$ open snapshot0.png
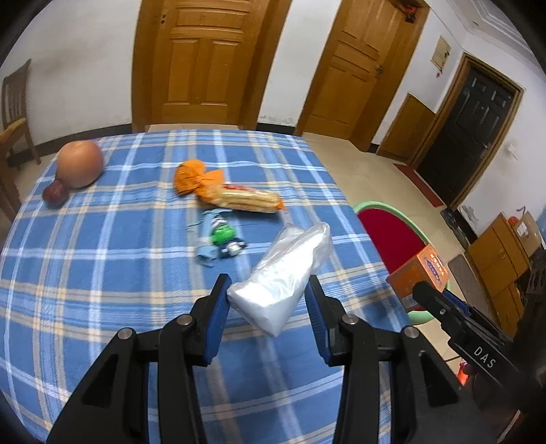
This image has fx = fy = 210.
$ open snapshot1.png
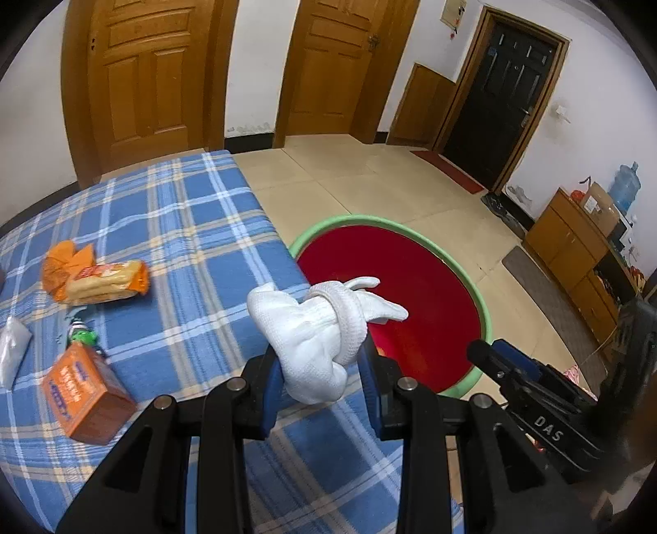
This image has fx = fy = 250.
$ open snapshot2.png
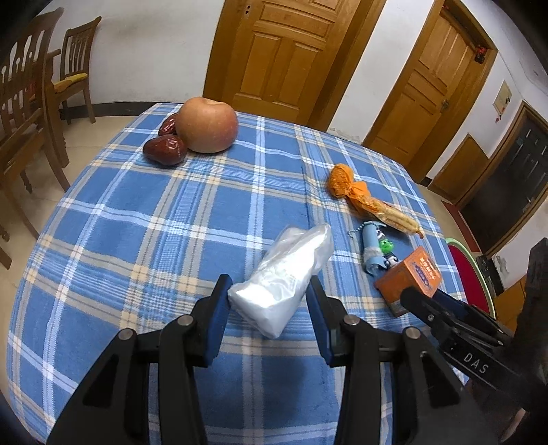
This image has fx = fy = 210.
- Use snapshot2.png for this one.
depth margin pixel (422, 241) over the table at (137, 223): 9.8 cm
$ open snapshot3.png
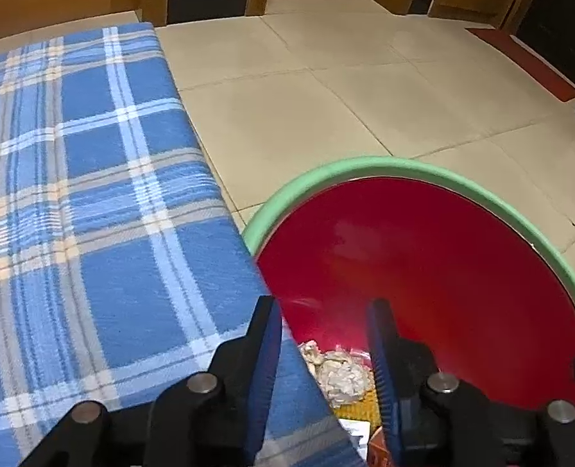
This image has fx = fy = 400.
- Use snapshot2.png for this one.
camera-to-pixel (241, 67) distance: 125.0 cm
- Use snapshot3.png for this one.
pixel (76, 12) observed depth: 127.0 cm
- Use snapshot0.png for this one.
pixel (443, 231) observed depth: 151.1 cm
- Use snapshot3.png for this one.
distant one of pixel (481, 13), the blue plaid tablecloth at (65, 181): Pixel (481, 13)
